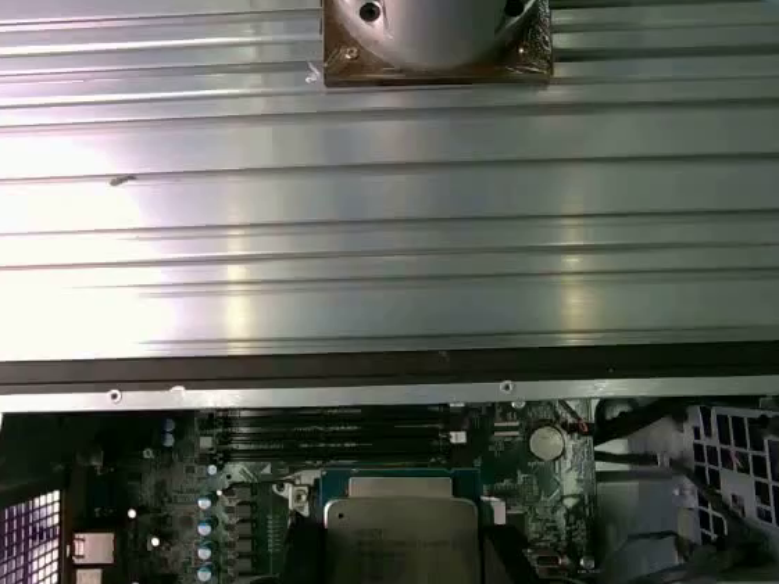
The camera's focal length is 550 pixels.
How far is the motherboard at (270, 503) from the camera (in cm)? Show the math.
Actual size ≈ 30.8 cm
Opposite edges: (76, 521), (593, 474)
Size in pixels = √((593 − 76)² + (521 − 474)²) = 519 px
Distance = focal length × actual size ÷ size in pixels = 550 × 30.8 ÷ 519 = 32.6 cm
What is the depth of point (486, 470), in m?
0.332
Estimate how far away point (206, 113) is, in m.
0.385
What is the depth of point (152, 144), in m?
0.383
